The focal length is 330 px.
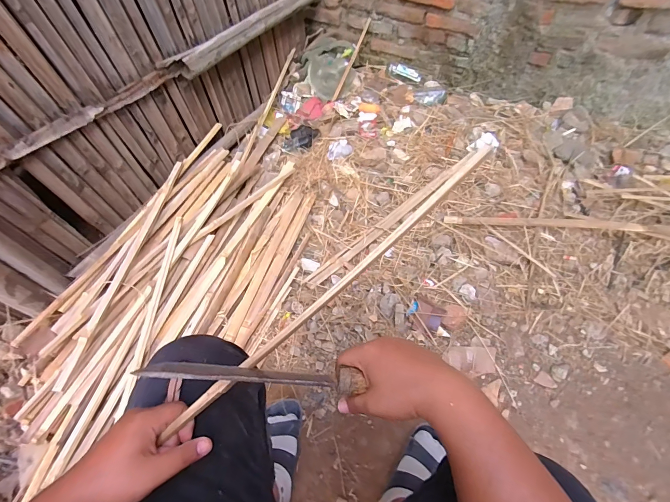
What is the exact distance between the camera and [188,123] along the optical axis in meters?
1.118

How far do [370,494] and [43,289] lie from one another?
93.6cm

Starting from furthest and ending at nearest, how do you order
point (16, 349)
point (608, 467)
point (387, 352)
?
point (16, 349), point (608, 467), point (387, 352)

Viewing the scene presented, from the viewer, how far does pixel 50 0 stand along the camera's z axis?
0.724 m

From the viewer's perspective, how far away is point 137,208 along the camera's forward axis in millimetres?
1030

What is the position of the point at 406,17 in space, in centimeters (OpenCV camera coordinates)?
(28.3, -91.0, 134.6)

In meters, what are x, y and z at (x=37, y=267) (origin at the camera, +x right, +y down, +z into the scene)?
(-0.737, 0.043, 0.819)

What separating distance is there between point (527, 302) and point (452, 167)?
48.0 cm

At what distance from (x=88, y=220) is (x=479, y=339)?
1108 mm

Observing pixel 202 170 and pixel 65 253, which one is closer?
pixel 65 253

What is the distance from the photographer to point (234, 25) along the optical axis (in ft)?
3.632

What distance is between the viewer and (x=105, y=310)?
2.694 ft

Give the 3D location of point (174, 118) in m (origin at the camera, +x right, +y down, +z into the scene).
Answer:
(-0.506, -0.414, 1.066)

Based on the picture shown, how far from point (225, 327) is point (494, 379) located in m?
0.682

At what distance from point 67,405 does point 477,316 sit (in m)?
0.993

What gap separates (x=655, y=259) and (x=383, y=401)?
1004 millimetres

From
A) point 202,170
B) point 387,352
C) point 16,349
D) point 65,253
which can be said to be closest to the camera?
point 387,352

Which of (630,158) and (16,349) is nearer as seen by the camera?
(16,349)

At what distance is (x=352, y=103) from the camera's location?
1.373 m

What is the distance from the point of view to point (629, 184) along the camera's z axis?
42.17 inches

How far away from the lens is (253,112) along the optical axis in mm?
1354

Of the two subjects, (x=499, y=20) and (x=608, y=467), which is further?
(x=499, y=20)

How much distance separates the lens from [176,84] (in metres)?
1.033
